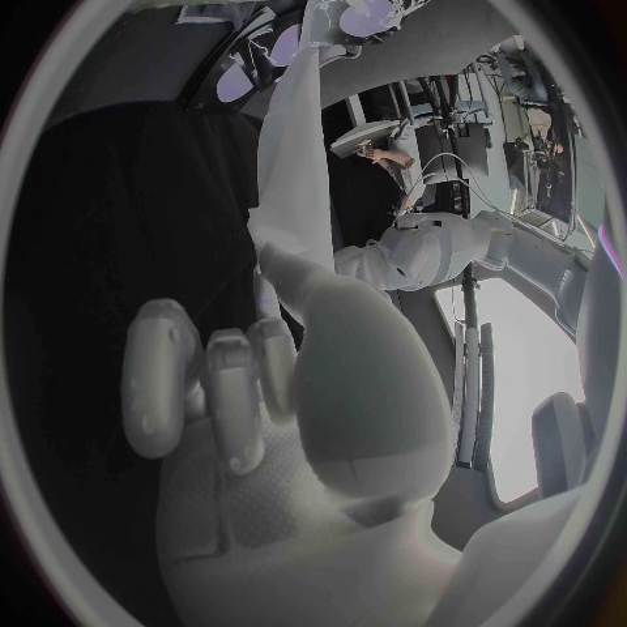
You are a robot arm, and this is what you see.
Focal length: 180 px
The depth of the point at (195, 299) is 47.3 cm.
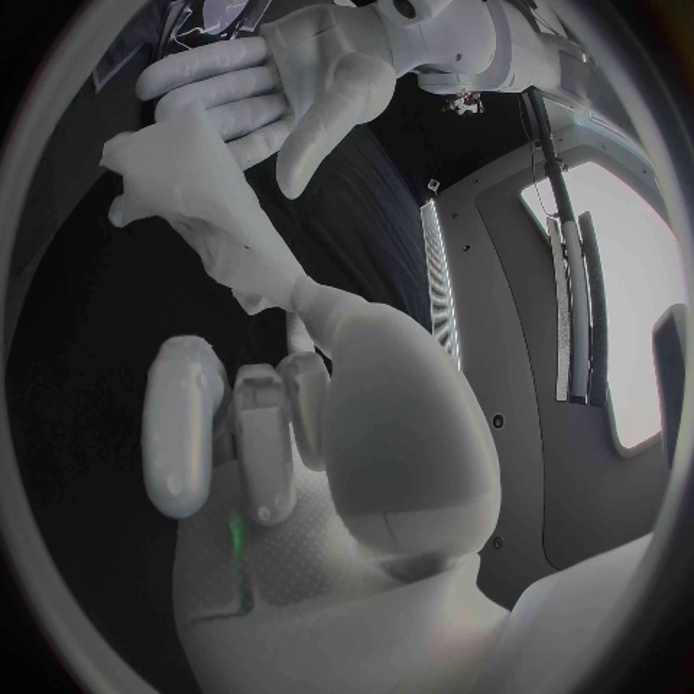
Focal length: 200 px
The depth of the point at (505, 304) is 118.9 cm.
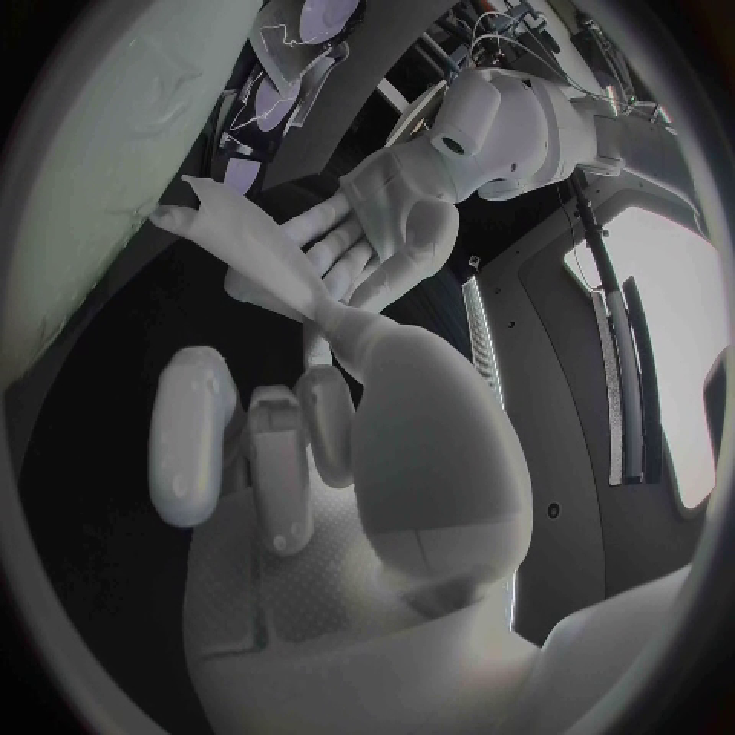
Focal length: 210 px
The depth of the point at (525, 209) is 165.5 cm.
